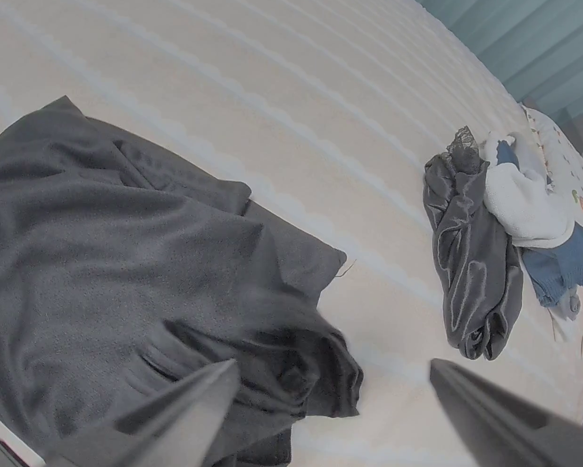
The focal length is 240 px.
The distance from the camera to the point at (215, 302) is 13.9 centimeters.
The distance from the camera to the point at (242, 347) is 13.5 centimeters.
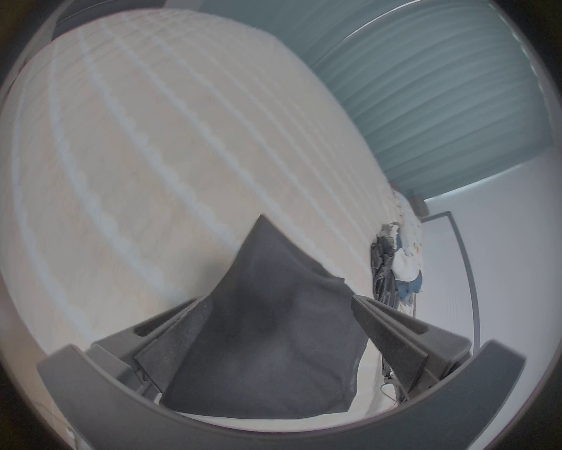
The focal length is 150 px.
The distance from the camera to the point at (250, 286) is 14.3 centimeters.
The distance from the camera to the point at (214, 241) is 14.8 centimeters.
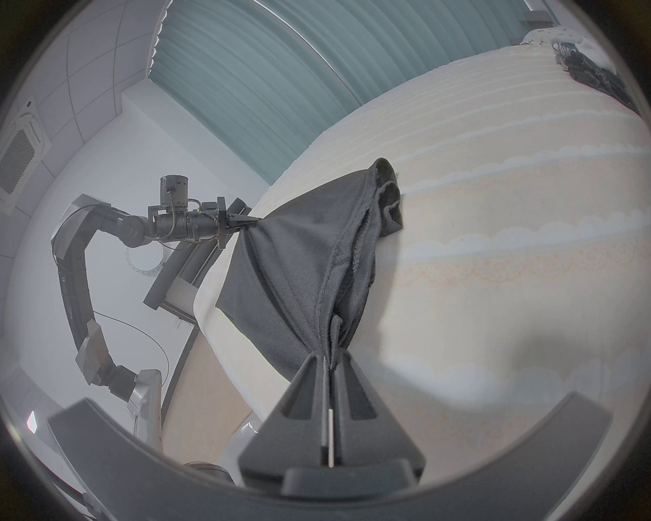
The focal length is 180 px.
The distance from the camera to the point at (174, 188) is 25.0 centimeters.
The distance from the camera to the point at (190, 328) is 194.6 centimeters.
